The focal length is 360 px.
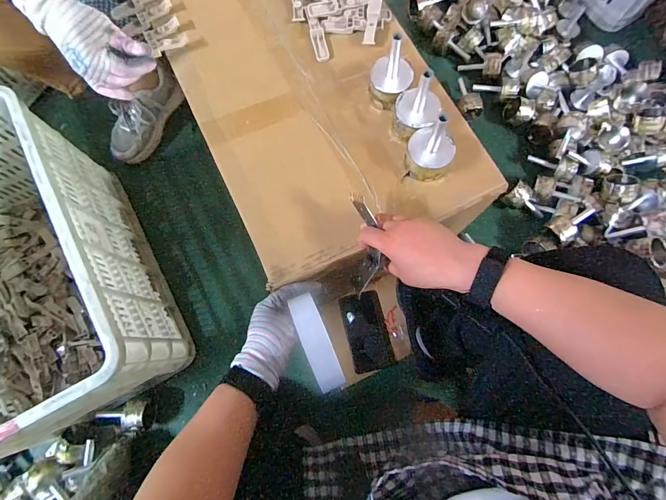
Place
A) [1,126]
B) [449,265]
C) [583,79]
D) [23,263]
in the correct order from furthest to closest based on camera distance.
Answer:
[583,79]
[23,263]
[1,126]
[449,265]

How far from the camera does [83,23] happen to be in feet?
1.615

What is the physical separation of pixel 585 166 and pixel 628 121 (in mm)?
192

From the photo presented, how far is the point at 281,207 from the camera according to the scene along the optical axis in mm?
503

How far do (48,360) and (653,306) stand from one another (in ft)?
3.267

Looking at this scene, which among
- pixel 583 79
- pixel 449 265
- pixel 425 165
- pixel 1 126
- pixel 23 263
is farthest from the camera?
pixel 583 79

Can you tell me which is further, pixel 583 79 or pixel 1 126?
pixel 583 79

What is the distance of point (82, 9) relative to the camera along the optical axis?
1.634 ft

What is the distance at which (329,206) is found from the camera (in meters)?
0.504

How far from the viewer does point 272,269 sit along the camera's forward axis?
0.477 m

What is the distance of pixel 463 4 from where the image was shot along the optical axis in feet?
3.088

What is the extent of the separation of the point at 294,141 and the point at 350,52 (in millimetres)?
179

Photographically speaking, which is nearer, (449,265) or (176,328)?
(449,265)

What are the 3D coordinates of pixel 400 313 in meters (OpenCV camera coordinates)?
(0.151, 0.142, 0.797)

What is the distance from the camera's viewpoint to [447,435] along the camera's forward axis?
0.445 metres

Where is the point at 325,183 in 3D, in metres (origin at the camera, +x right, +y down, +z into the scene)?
(-0.010, -0.097, 0.514)

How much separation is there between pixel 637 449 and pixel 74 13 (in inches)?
33.93

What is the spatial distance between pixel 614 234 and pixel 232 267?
0.857 m

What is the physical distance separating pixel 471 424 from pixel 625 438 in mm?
148

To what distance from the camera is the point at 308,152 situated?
526 millimetres

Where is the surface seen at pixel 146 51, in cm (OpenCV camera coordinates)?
(-28.3, -30.0, 53.9)

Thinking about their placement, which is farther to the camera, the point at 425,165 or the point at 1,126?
the point at 1,126

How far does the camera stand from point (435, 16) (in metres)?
0.971
